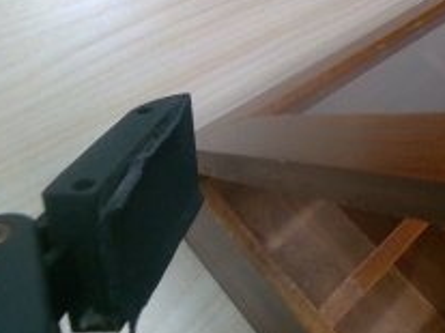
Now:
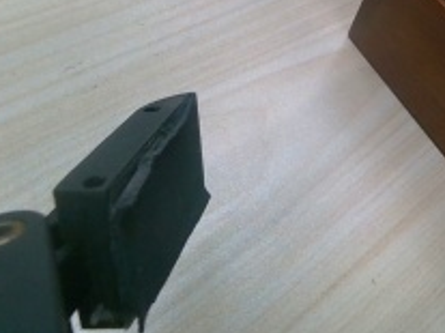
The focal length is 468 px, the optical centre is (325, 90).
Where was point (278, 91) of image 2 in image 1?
hidden
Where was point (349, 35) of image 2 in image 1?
hidden
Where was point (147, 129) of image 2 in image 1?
on the gripper
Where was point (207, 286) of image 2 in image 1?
out of view
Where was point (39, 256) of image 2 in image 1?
on the gripper
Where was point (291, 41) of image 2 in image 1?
hidden
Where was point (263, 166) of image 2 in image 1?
out of view
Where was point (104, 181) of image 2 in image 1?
on the gripper
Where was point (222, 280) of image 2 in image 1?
out of view
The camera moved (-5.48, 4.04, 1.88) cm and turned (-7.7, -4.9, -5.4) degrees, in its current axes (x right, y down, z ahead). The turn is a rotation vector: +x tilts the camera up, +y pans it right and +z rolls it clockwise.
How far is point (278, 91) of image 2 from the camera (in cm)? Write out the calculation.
Same point in image 1: hidden, so can't triangulate
Estimated depth ≈ 17.7 cm
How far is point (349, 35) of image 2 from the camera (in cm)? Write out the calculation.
Same point in image 1: hidden, so can't triangulate
Estimated depth ≈ 19.6 cm
